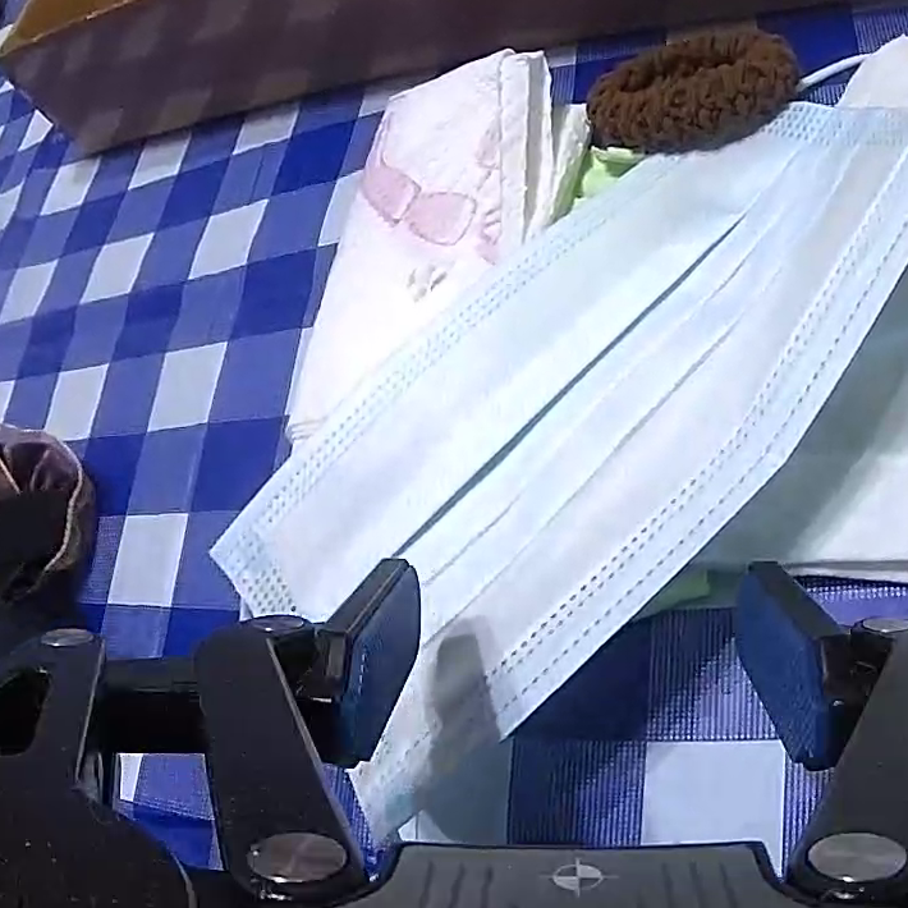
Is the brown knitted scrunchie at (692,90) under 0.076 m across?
Yes.
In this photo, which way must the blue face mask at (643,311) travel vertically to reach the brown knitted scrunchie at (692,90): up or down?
up
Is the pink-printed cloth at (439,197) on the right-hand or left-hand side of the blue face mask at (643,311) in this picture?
left
